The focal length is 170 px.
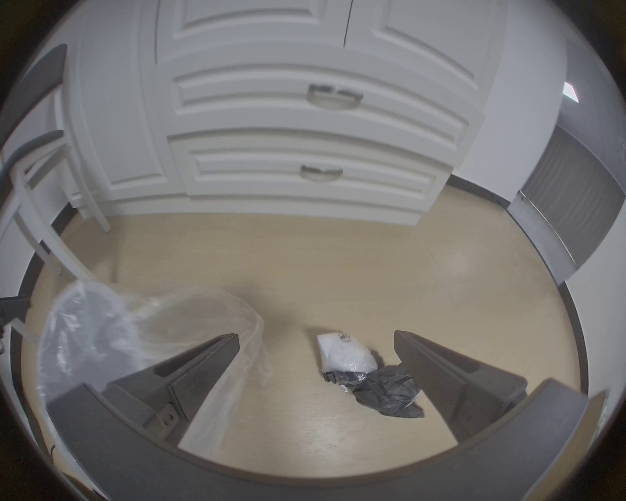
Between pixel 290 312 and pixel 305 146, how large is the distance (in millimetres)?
371

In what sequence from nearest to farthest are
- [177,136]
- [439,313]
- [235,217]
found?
[177,136]
[439,313]
[235,217]

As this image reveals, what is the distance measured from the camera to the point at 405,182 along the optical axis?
0.429 meters

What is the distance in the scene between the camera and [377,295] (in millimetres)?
393

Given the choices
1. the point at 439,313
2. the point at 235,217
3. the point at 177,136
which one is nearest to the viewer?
the point at 177,136

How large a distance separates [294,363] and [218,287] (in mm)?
236

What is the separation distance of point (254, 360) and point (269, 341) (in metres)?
0.048

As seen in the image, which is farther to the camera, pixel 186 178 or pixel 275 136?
pixel 186 178

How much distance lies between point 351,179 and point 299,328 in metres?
0.387

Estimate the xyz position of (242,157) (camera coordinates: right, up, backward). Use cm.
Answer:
(-17.5, 22.9, -36.5)

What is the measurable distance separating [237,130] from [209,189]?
7.70 inches

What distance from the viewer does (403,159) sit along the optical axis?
37.5 cm

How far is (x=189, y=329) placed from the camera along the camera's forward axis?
0.846 ft

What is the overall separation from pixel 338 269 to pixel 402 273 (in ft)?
0.621

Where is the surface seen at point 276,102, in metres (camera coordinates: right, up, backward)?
(-0.072, 0.294, -0.266)

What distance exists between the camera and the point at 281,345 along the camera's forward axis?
301 mm

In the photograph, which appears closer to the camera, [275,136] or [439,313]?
[275,136]

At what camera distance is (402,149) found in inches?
13.81

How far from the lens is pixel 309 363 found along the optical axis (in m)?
0.285

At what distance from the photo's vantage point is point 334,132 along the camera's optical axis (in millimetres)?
318

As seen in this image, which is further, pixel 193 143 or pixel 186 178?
pixel 186 178

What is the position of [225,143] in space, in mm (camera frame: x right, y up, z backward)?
(-206, 253, -328)

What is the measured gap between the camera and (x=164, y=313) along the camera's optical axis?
28.7 cm
